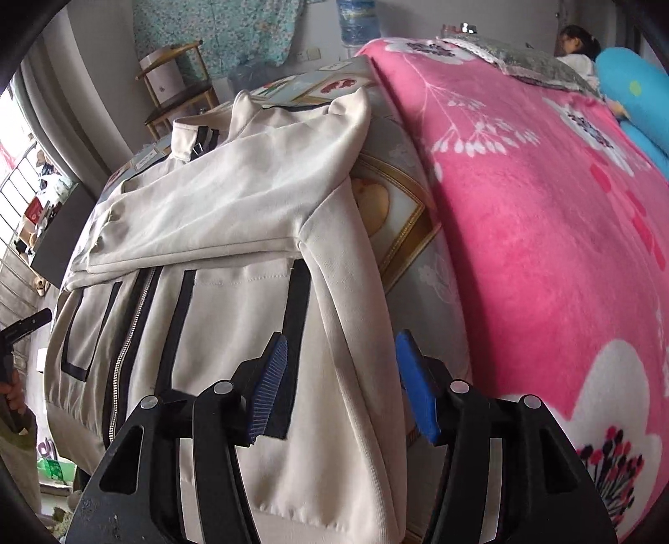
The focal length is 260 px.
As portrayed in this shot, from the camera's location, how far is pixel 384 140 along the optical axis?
0.744 feet

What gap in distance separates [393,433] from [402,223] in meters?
0.132

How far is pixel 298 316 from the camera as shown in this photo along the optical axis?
15.1cm

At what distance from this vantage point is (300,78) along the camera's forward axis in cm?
40.4

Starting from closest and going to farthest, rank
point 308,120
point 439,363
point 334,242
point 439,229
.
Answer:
point 439,363
point 334,242
point 439,229
point 308,120

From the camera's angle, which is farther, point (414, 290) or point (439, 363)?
point (414, 290)

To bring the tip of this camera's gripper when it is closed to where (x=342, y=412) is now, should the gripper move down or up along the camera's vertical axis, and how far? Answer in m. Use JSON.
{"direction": "down", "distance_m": 0.034}

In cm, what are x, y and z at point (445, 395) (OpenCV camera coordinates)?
(3.5, 3.9, 7.4)

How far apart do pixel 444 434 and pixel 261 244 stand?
6.21 inches

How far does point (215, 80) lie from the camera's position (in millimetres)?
1274

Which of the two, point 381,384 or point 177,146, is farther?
point 177,146

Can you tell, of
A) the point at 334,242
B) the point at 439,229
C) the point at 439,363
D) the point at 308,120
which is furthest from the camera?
the point at 308,120

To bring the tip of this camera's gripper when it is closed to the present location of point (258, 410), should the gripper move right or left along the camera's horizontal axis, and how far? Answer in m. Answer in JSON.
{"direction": "left", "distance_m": 0.028}

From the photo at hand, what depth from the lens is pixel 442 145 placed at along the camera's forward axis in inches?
8.83

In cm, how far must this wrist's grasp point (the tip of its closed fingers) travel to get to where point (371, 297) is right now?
2.9

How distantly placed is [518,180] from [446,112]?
13.8 cm

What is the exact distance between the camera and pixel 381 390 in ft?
0.353

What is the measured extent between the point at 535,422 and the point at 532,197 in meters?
0.179

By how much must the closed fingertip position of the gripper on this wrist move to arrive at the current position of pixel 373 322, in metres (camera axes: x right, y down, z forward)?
(0.014, -0.014, -0.007)

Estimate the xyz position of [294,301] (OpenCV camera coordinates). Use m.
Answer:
(-0.028, 0.016, 0.157)

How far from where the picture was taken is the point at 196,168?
24.7 centimetres

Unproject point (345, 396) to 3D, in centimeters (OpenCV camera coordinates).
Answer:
(0.2, 5.5, 10.7)

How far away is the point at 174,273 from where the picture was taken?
0.611 feet

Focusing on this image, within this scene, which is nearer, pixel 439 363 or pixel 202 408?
pixel 202 408

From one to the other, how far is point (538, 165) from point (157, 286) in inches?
14.68

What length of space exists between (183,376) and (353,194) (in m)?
0.182

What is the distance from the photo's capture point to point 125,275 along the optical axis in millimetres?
194
